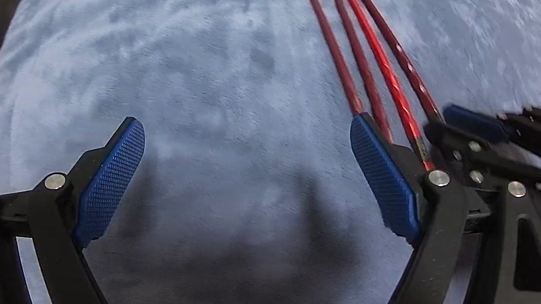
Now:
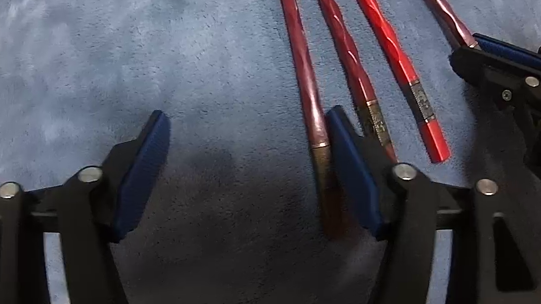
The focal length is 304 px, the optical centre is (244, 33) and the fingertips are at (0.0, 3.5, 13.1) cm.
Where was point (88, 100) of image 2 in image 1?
[200, 131]
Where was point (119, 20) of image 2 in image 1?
[225, 77]
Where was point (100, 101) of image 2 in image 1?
[210, 132]
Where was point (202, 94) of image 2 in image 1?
[285, 133]
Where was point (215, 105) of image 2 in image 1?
[293, 141]
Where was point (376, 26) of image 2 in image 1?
[397, 100]
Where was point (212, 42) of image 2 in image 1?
[291, 101]
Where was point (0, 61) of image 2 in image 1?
[117, 92]
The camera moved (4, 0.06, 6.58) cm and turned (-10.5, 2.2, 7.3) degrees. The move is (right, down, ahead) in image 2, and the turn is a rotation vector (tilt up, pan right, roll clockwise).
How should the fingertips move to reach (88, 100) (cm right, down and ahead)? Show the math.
Match in image 1: (200, 131)
Lens distortion: too large to triangulate
Estimated depth ≈ 11.7 cm
Right of the camera ≈ -6.8 cm
Down from the camera ≈ 2.9 cm
Offset = (right, down, depth) - fingertips = (-6.8, 2.9, 11.7) - (0.0, 3.5, 13.1) = (-6.8, -0.6, -1.4) cm
Between the fingers? no
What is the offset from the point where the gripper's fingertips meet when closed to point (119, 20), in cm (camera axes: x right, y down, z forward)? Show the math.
Match in image 1: (225, 77)
Lens distortion: small
Without the rotation = (225, 77) rotated by (10.5, -2.2, -7.3) degrees = (216, 24)
Disparity in x = 216 - 119 = 97 px
Pixels from centre = 216 - 244 = -28 px
Depth = (focal length × move right - pixels from centre × move ahead) / disparity = (304 × 4 - (-28) × 6.58) / 97 = (1216 - (-184.24)) / 97 = 1400.24 / 97 = 14.4 cm
Right of the camera ≈ -6.3 cm
Down from the camera ≈ -0.6 cm
Offset = (right, down, depth) - fingertips = (-6.3, -0.6, 14.4) - (0.0, 3.5, 13.1) = (-6.3, -4.1, 1.3) cm
Between the fingers? no
